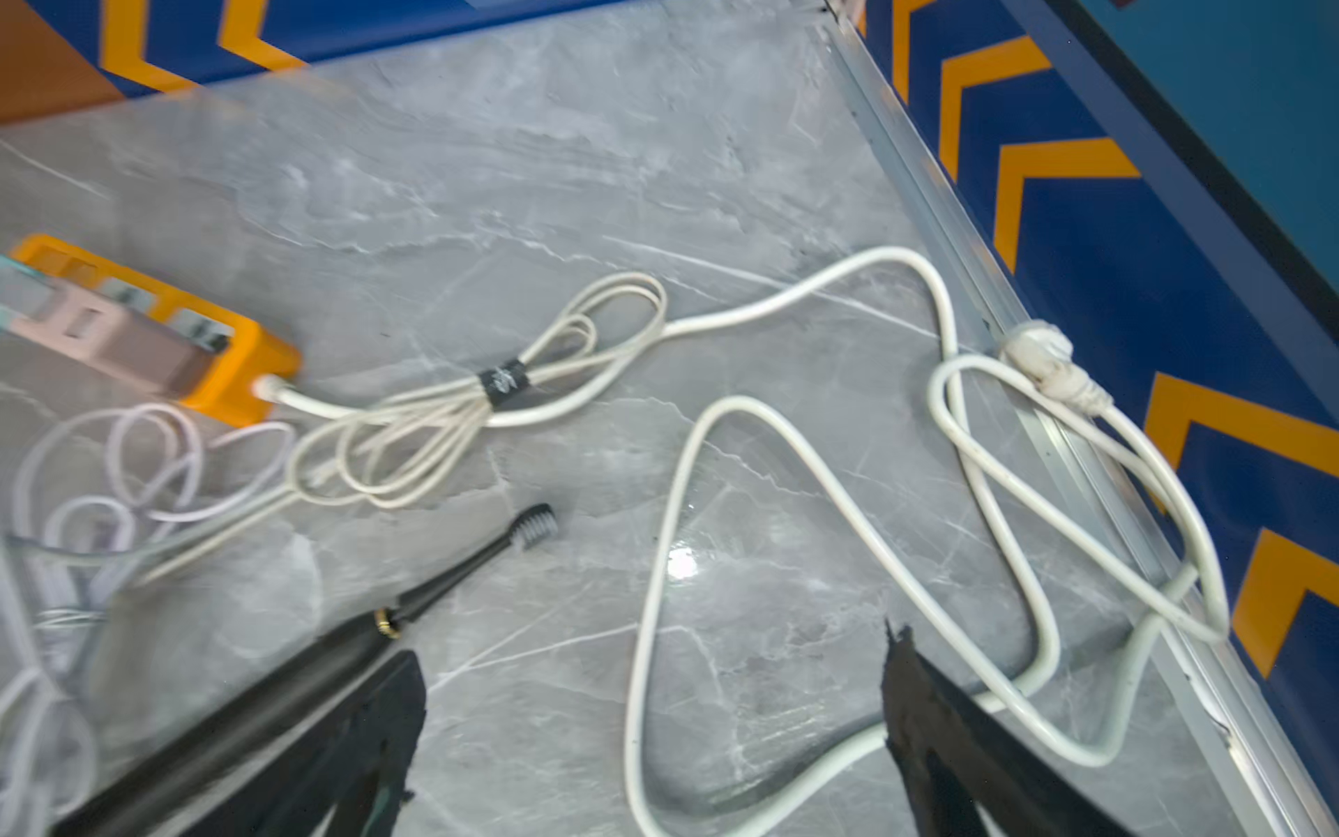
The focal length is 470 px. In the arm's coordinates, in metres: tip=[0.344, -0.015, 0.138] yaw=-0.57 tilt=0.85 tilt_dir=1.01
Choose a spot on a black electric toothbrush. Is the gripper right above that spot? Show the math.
Black electric toothbrush: at (291, 673)
Where the gripper would land: (659, 642)
Offset right in the image ≈ -0.157 m
Offset up in the image ≈ -0.013 m
Image right, in the arm's axes = (cos(yaw), sin(yaw)) = (cos(-0.57), sin(-0.57)) = (0.842, -0.540)
Image up, in the arm's axes = (-sin(yaw), cos(yaw)) = (0.540, 0.842)
Move = offset right × image right + offset up × image up = -0.157 × (0.842, -0.540) + (-0.013) × (0.540, 0.842) = (-0.139, 0.074) m
New position = tip + move = (0.344, -0.015) + (-0.139, 0.074) = (0.205, 0.059) m
Distance to move = √((-0.139)² + 0.074²) = 0.157 m
Lined up (within 0.02 m)? 0.157 ≥ 0.02, so no
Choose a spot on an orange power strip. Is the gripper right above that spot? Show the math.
Orange power strip: at (253, 362)
Where the gripper would land: (659, 642)
Offset right in the image ≈ -0.214 m
Offset up in the image ≈ 0.122 m
Image right, in the arm's axes = (cos(yaw), sin(yaw)) = (cos(-0.57), sin(-0.57)) = (0.842, -0.540)
Image up, in the arm's axes = (-sin(yaw), cos(yaw)) = (0.540, 0.842)
Move = offset right × image right + offset up × image up = -0.214 × (0.842, -0.540) + 0.122 × (0.540, 0.842) = (-0.114, 0.218) m
New position = tip + move = (0.344, -0.015) + (-0.114, 0.218) = (0.230, 0.203) m
Distance to move = √((-0.114)² + 0.218²) = 0.246 m
Lined up (within 0.02 m)? 0.246 ≥ 0.02, so no
